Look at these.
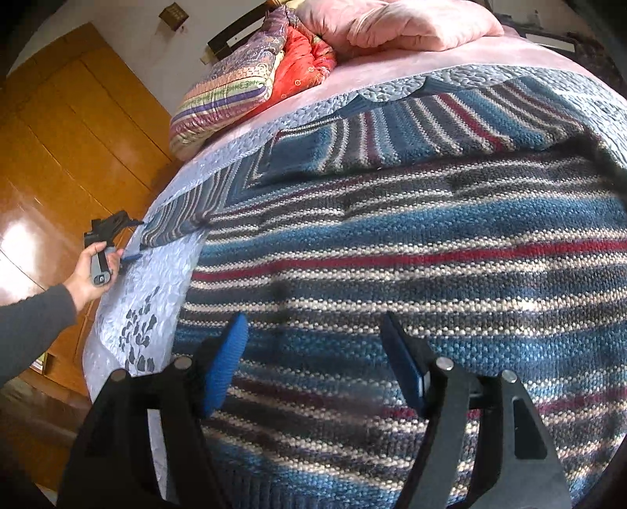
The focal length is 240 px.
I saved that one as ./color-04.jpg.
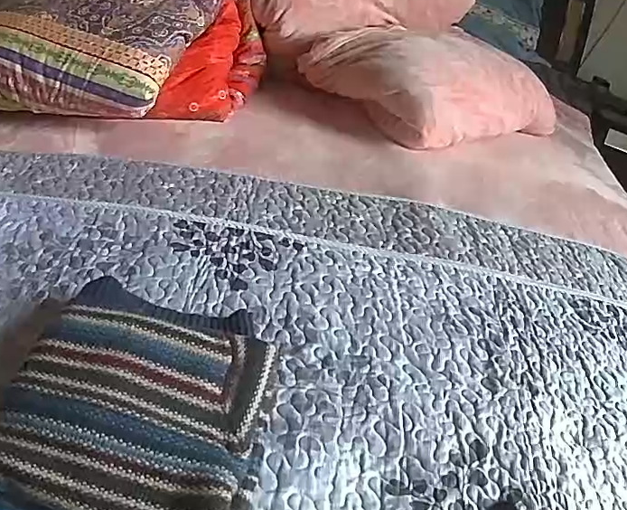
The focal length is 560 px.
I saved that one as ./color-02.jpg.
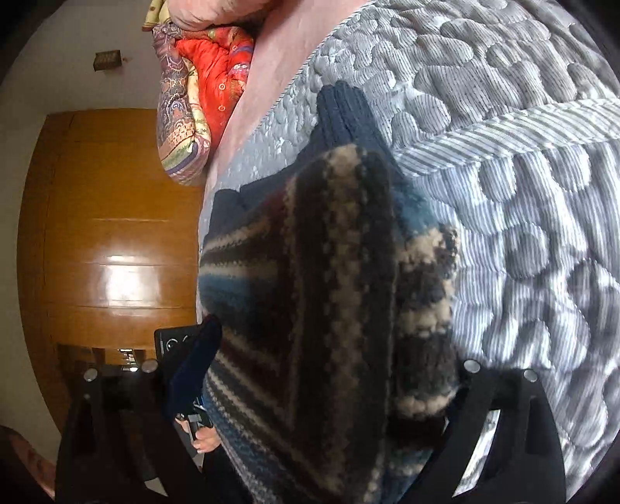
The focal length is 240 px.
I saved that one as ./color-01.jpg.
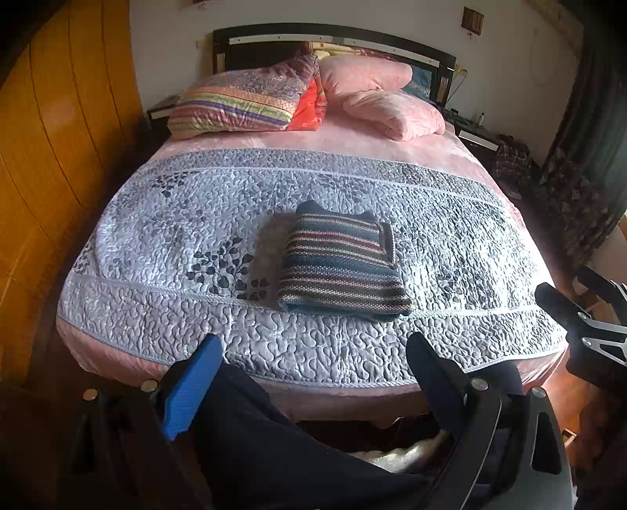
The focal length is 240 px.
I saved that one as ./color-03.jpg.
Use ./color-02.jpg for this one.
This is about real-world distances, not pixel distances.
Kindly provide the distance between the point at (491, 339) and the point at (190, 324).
The distance separating the point at (491, 339) and the point at (190, 324) is roughly 40.6 cm.
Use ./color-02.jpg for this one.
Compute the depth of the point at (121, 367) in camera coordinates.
Measured from the camera, the point at (121, 367) is 50.6 cm away.
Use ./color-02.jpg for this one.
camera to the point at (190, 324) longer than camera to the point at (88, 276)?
No
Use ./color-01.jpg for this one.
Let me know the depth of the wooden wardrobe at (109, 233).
The wooden wardrobe at (109, 233) lies at roughly 155.6 cm from the camera.
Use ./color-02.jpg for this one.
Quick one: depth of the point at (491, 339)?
The point at (491, 339) appears at a camera distance of 72.8 cm.
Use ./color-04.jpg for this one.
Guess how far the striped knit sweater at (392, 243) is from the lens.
From where the picture was taken, the striped knit sweater at (392, 243) is about 17.9 cm away.
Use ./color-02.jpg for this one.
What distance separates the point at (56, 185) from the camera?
The camera is separated from the point at (56, 185) by 88.7 cm.
